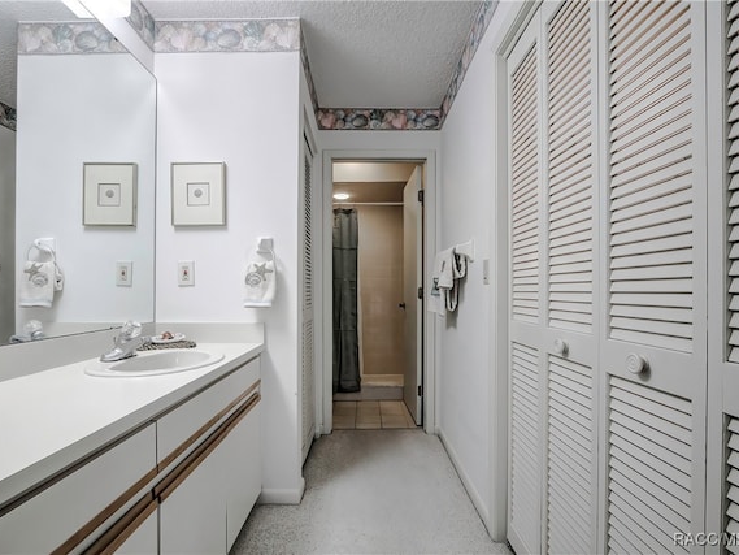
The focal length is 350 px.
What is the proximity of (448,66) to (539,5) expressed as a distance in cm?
97

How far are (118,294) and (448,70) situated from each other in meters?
2.20

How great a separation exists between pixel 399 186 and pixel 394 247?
0.73 metres

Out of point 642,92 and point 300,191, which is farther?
point 300,191

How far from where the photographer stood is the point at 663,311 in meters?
0.74

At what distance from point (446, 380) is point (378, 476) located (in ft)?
2.59

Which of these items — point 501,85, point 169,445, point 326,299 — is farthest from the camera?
point 326,299

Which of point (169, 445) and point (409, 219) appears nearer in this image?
point (169, 445)

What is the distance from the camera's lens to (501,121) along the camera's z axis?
152 cm

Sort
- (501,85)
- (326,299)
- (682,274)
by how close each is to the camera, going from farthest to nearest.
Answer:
(326,299), (501,85), (682,274)

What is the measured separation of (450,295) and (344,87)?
61.1 inches

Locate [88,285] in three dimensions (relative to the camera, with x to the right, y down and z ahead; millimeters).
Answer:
(-1127, 31, 1343)

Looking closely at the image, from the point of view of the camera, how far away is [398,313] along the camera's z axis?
407 centimetres

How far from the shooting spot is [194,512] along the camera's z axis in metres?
1.02

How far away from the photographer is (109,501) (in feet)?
2.22

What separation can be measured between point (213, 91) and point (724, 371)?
6.85 feet

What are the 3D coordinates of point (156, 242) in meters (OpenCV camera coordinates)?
(-1.08, -0.18, 1.70)

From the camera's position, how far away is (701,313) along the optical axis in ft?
2.12

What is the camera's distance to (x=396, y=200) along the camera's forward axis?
4.06m

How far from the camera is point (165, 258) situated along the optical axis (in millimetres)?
1704

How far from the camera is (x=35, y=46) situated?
112 cm

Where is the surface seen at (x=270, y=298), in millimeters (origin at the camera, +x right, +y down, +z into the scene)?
(-472, 99, 1632)

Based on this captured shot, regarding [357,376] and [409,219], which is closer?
[409,219]
